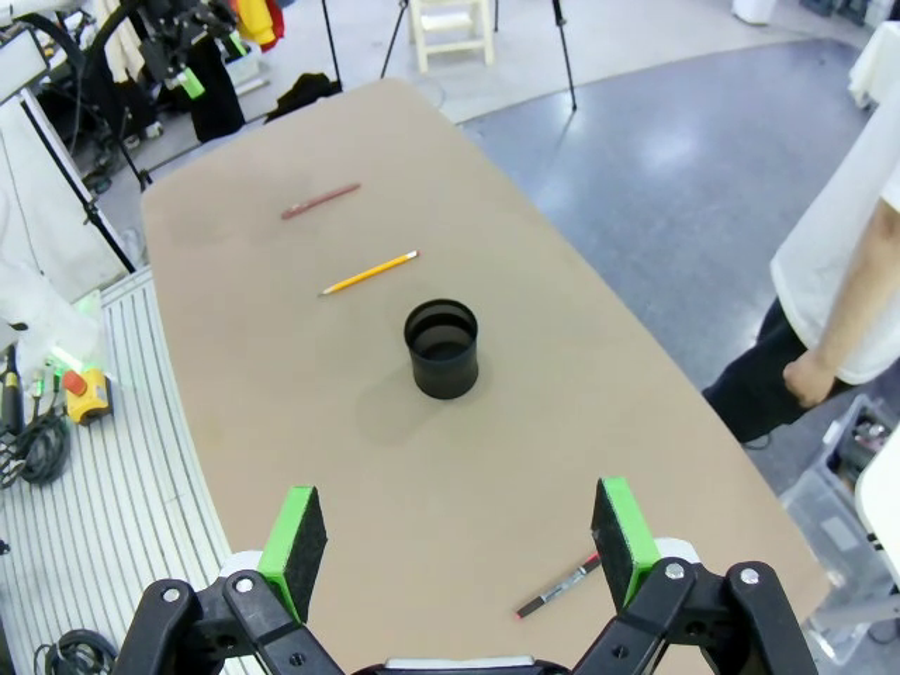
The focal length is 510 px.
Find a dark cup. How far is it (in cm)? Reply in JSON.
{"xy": [442, 326], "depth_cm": 61.0}
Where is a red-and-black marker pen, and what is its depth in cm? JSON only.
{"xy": [551, 596], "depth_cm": 49.4}
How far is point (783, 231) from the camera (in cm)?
194.6
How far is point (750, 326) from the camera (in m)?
1.716
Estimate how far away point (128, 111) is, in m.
2.326
